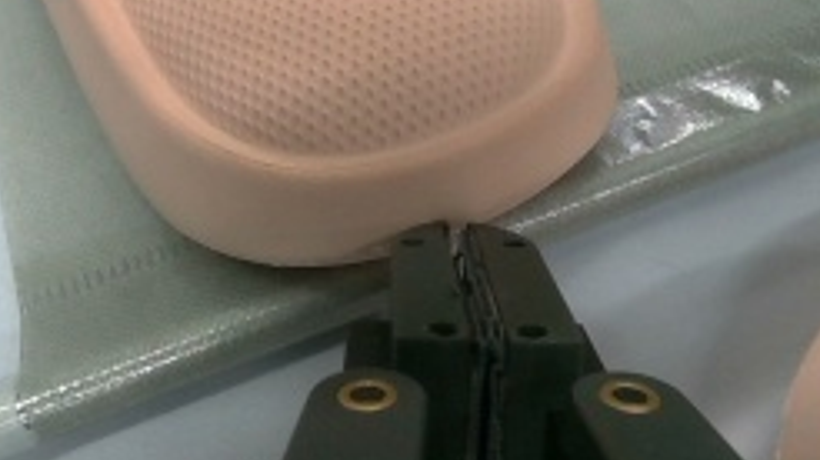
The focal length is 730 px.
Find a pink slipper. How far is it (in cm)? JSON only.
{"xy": [321, 48], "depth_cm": 11.0}
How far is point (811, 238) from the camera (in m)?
0.130
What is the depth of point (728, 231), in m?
0.131
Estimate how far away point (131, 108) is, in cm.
11.7
